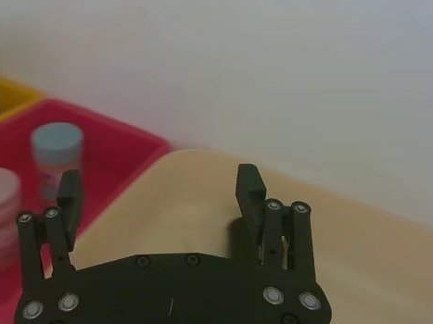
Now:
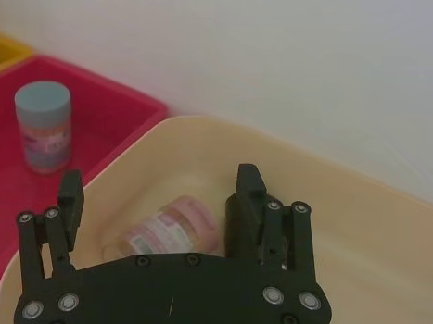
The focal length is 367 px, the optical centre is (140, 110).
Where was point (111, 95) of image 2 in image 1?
[118, 134]
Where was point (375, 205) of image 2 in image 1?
[363, 224]
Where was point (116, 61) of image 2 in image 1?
[121, 103]
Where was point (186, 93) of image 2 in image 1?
[187, 130]
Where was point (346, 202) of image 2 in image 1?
[337, 222]
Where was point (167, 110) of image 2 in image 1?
[170, 146]
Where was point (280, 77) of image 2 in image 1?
[270, 111]
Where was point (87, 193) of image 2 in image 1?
[104, 220]
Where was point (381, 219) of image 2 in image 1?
[370, 237]
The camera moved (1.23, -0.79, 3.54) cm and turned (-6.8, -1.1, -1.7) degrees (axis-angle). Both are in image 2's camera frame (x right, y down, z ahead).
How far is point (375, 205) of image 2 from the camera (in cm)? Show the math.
In image 1: (363, 224)
Lens distortion: small
With the camera's turn undone = (363, 224) rotated by (6.8, 1.1, 1.7) degrees = (363, 185)
Disparity in y = 185 - 205 = -20 px
Pixels from centre = 185 - 110 = 75 px
Depth = (focal length * move down - pixels from centre * move ahead) / disparity = (367 * (-0.79) - 75 * 3.54) / (-20) = (-289.93 - 265.5) / (-20) = -555.43 / (-20) = 27.8 cm
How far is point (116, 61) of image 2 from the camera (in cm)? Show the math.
In image 1: (121, 103)
Lens distortion: small
With the camera's turn undone = (121, 103) rotated by (6.8, 1.1, 1.7) degrees = (129, 59)
Disparity in x = 129 - 116 = 13 px
Pixels from centre = 129 - 140 = -11 px
Depth = (focal length * move right - pixels from centre * move ahead) / disparity = (367 * 1.23 - (-11) * 3.54) / 13 = (451.41 - (-38.94)) / 13 = 490.35 / 13 = 37.7 cm
